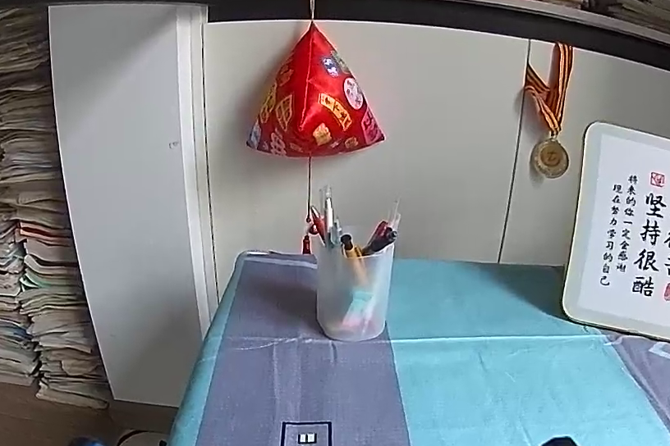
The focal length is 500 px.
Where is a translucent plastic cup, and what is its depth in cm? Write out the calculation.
Position in the image: (351, 290)
Edge pixels: (317, 292), (388, 291)
Size in the image = sqrt((388 - 317)**2 + (292 - 291)**2) = 71 px
True size ~ 6.9 cm
Depth = focal length * true size / size in the image = 500 * 6.9 / 71 = 48.6 cm
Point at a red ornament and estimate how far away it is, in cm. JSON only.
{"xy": [315, 109], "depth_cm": 62.2}
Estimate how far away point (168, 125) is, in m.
0.724
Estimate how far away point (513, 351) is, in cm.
49.0
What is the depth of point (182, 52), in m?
0.680
